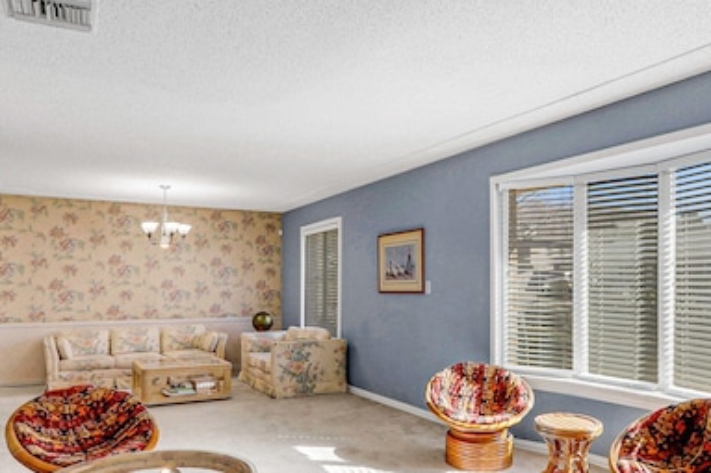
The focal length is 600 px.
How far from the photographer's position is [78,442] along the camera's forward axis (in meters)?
3.47

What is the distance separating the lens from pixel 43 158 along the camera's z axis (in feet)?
18.7

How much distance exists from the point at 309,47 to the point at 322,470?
8.95 ft

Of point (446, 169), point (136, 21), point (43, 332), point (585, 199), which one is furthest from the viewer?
point (43, 332)

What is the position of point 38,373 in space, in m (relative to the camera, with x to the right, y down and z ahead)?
(-3.95, 1.73, 7.75)

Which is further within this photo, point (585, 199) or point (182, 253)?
point (182, 253)

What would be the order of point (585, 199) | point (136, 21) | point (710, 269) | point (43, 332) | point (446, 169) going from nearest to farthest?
1. point (136, 21)
2. point (710, 269)
3. point (585, 199)
4. point (446, 169)
5. point (43, 332)

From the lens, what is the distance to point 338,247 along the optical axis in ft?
25.0

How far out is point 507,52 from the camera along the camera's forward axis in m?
3.00

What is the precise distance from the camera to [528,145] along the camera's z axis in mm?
4512

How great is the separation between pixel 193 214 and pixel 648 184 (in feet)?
21.3

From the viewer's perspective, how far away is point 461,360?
5.13 m

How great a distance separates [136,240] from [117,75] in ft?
17.6

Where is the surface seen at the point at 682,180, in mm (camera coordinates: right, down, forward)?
(2090, -355, 3700)

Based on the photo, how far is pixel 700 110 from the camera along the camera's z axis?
3.24 metres

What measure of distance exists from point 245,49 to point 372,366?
169 inches

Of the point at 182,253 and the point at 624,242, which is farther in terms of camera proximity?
the point at 182,253

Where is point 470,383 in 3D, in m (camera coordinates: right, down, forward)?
(0.86, 1.09, 4.35)

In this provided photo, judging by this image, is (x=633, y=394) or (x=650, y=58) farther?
(x=633, y=394)

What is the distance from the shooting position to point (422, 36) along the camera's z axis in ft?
9.25

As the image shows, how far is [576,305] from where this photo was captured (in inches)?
168

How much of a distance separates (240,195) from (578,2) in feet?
19.3

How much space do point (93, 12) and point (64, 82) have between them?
1061mm
